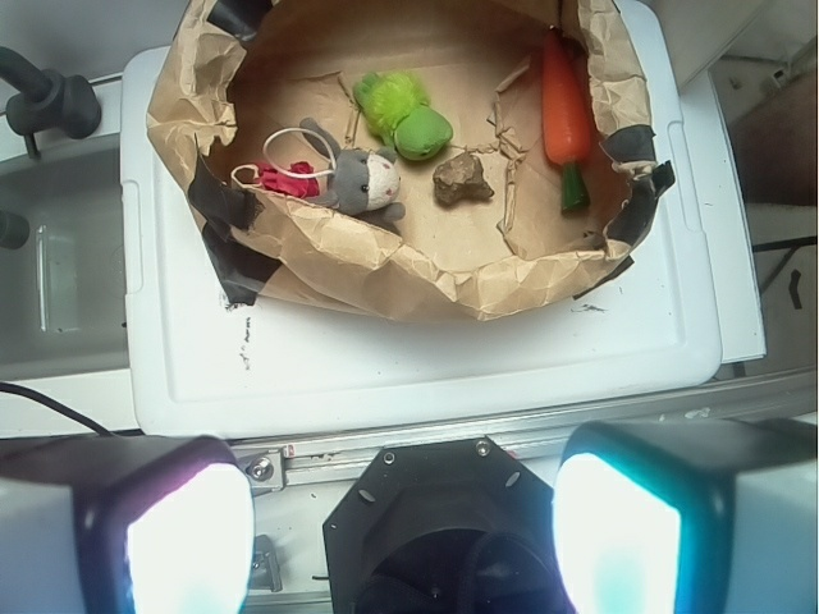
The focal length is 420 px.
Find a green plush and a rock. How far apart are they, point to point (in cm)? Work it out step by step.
Green plush: pixel (406, 115), depth ≈ 28.1 cm
Rock: pixel (461, 178), depth ≈ 27.5 cm
Gap across the image ≈ 5.7 cm
Depth gap = 28.1 − 27.5 = 0.6 cm
Straight-line distance = √(gap across the image² + depth gap²) = √(5.7² + 0.6²) = 5.7 cm
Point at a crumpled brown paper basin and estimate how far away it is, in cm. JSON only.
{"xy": [422, 275], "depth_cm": 17.4}
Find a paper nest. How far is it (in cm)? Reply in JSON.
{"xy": [384, 264], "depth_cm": 17.7}
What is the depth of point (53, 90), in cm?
30.2
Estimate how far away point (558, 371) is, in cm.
28.2
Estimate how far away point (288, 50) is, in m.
0.295
